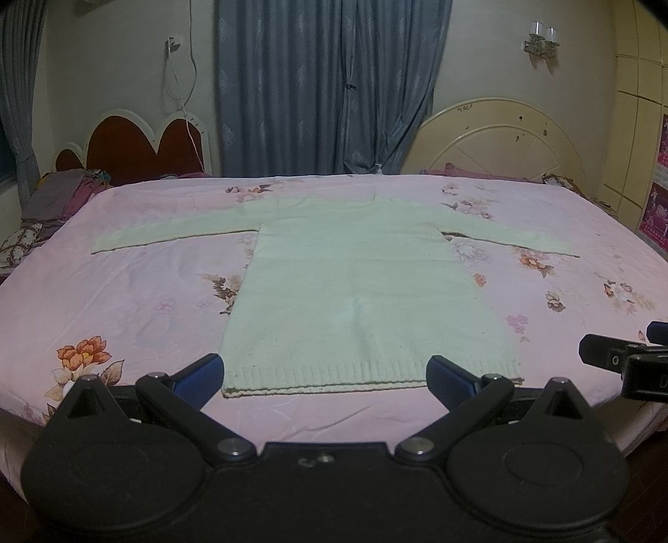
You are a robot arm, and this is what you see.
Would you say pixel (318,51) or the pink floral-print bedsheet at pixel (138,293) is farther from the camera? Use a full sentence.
Between pixel (318,51) and the pink floral-print bedsheet at pixel (138,293), the object deeper in the scene is pixel (318,51).

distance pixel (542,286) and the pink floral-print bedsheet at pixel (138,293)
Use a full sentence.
The vector from pixel (542,286) to the pink floral-print bedsheet at pixel (138,293) has a length of 69.3 centimetres.

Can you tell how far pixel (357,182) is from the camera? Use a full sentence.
From the viewpoint of this photo, pixel (357,182) is 86.0 centimetres away.

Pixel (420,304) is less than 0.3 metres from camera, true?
No

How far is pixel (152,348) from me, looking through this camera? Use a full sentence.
Pixel (152,348) appears at a camera distance of 34.1 centimetres.

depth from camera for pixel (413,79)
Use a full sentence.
The estimated depth of pixel (413,79) from the camera is 158.7 centimetres.

